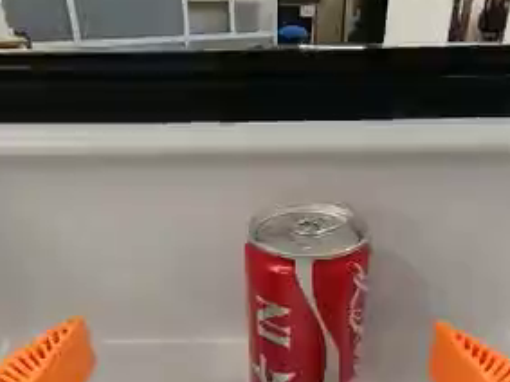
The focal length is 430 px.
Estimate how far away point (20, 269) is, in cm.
24.2
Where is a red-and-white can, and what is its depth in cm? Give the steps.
Location: (307, 251)
Opposite edges: (249, 300), (364, 300)
Size in pixels = 364 - 249 = 115 px
Real size ≈ 5.0 cm
Distance = focal length · real size / size in pixels = 430 · 5.0 / 115 = 18.7 cm
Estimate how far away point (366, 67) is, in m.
0.194
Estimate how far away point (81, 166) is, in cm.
21.3
